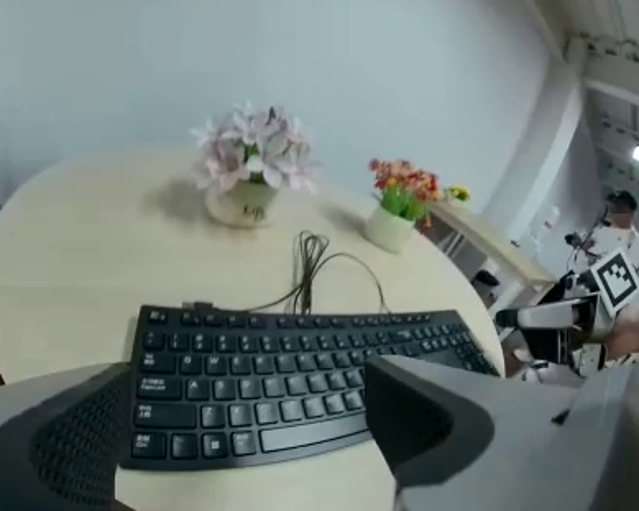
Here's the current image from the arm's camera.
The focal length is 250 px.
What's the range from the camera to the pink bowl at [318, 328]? Not in frame
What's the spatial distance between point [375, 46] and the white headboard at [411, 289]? White headboard not found
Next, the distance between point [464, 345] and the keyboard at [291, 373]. 26.7 cm
